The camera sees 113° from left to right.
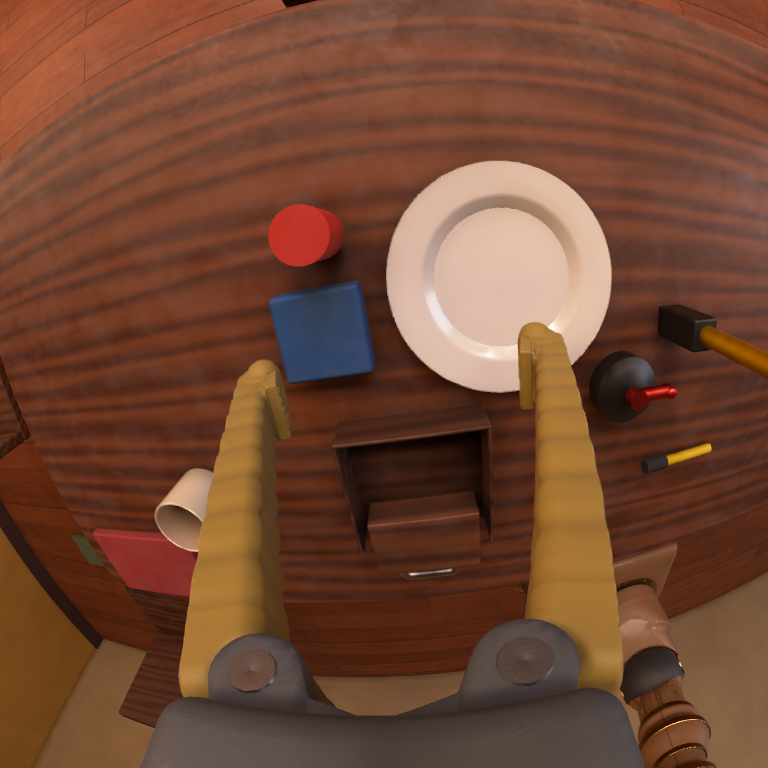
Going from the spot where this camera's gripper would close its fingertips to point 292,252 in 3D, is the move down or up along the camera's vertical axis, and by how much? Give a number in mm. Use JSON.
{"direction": "up", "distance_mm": 108}

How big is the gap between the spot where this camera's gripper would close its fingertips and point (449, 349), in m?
0.207

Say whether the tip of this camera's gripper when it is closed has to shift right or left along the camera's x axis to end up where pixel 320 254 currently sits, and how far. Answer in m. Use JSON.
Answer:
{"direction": "left", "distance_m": 0.065}

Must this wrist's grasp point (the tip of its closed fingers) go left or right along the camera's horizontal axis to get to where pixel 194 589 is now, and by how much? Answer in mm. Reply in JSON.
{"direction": "left", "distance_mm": 54}

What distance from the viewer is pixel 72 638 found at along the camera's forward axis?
1.999 m

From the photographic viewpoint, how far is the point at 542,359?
0.577ft

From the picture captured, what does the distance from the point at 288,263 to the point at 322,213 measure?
5.4 cm

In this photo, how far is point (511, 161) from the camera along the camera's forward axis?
346mm

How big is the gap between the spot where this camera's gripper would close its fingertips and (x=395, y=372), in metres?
0.224

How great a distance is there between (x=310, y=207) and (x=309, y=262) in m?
0.049

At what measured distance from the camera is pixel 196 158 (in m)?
0.367

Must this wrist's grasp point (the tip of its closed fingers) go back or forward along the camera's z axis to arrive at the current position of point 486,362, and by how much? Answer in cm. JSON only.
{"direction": "forward", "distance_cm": 19.9}

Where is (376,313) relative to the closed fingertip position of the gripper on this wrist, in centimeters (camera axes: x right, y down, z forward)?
(-1.8, -7.1, 19.9)

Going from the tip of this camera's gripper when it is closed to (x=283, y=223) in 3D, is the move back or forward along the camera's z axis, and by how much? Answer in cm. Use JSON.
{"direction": "forward", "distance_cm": 8.1}

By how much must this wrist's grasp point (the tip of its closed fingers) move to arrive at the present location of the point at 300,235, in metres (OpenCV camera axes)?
(-0.082, -0.122, 0.085)

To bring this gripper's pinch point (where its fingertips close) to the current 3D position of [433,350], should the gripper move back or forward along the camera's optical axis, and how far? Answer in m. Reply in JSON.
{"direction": "forward", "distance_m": 0.195}

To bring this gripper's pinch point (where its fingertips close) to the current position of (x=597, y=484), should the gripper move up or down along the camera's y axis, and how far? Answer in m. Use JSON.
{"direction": "down", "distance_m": 0.033}

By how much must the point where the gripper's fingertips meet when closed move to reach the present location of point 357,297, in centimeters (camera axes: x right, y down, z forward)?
(-3.7, -8.1, 15.9)

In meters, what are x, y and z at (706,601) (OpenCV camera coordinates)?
(2.358, 1.590, 1.840)

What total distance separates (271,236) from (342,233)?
93mm
